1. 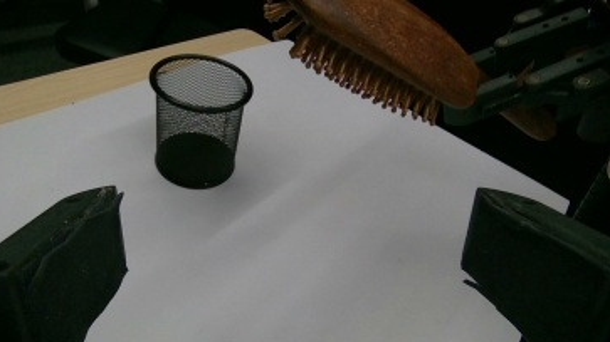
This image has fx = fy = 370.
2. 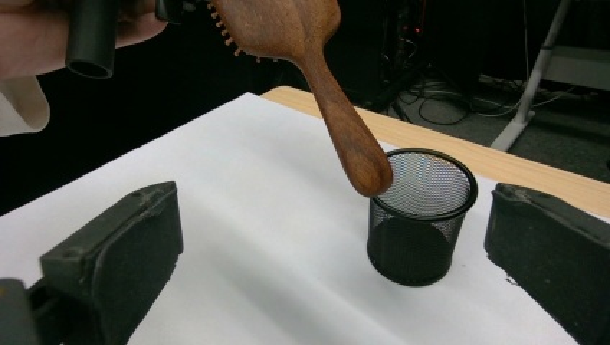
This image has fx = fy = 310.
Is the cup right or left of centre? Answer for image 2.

Right

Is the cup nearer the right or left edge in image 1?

Left

